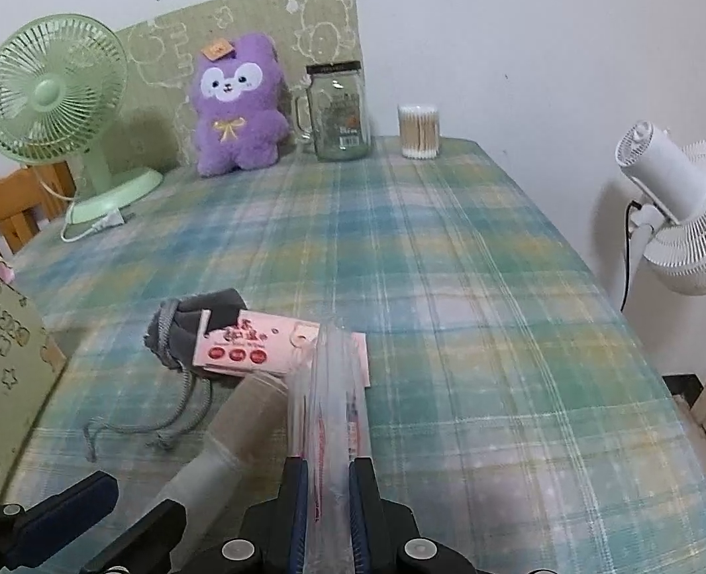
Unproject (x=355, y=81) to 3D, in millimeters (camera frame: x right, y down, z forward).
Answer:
(7, -273, 489)

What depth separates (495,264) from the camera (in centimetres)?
29.9

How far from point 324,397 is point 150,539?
78 mm

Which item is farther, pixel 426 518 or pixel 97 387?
pixel 97 387

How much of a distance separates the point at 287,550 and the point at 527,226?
0.353m

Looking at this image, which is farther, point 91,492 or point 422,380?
point 422,380

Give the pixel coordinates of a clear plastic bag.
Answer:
[330, 390]

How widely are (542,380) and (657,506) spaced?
0.309ft

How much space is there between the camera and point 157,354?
8.40 inches

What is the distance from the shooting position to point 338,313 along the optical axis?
26.0 centimetres

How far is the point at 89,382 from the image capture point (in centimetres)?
22.6

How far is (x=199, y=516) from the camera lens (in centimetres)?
13.4

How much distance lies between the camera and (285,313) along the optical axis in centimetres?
26.4

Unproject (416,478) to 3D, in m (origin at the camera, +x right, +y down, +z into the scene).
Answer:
(0.029, 0.082, 0.161)

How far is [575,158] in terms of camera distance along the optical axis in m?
0.636

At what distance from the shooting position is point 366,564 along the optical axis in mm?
68

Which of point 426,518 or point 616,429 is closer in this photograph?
point 426,518

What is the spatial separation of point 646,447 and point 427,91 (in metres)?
0.584
